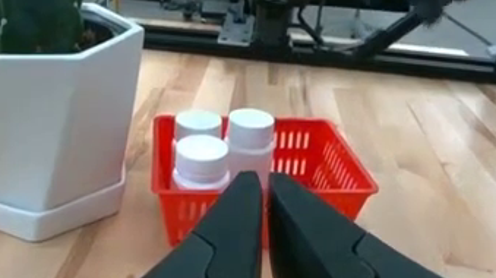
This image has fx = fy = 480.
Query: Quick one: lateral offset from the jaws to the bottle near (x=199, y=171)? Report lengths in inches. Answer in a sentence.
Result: The lateral shift required before the jaws line up with the bottle near (x=199, y=171) is 1.1in to the left.
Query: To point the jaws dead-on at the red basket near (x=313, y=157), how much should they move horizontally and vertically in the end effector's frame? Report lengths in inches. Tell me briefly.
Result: Move 2.8in to the right and 5.1in down.
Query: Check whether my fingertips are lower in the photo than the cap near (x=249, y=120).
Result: Yes.
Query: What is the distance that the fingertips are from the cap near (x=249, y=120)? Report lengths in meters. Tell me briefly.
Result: The cap near (x=249, y=120) lies roughly 0.264m from the fingertips.
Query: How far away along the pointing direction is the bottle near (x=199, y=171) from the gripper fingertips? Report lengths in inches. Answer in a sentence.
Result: The fingertips would draw level with the bottle near (x=199, y=171) after a forward move of 8.2in.
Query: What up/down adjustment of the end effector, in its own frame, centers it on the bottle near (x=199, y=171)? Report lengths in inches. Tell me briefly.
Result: Move 4.1in down.
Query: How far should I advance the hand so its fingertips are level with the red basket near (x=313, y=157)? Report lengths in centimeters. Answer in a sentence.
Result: The red basket near (x=313, y=157) lies ahead of the gripper tips, along the gripper axis, by 28.6cm.
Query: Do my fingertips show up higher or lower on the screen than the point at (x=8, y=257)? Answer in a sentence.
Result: In the photo, the fingertips appear higher than the point at (x=8, y=257).
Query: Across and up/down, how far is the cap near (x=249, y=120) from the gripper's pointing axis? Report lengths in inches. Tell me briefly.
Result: Go 0.4in to the right and 3.1in down.
